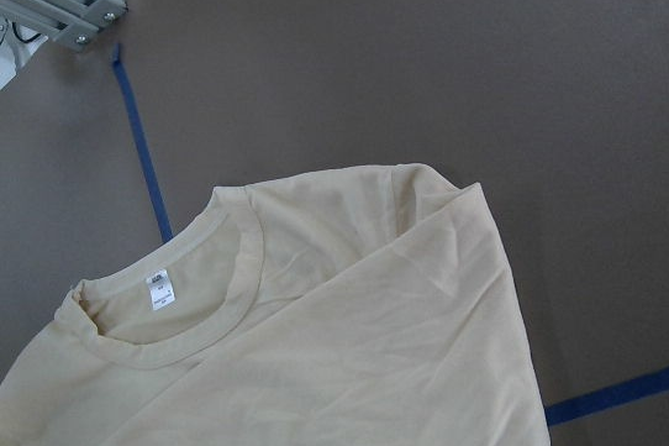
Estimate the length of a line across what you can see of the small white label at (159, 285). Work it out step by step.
Actual size ~ 2.4 cm
Edges: (156, 273), (164, 305)
Size in pixels = sqrt((164 - 156)**2 + (305 - 273)**2) = 33 px
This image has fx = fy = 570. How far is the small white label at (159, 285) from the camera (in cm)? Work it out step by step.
Depth = focal length * actual size / size in pixels = 570 * 2.4 / 33 = 41.5 cm
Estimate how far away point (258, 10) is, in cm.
38.8
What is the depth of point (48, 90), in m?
0.477
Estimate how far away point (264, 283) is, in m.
0.369
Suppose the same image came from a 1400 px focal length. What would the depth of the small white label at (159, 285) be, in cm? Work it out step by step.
Depth = focal length * actual size / size in pixels = 1400 * 2.4 / 33 = 101.8 cm
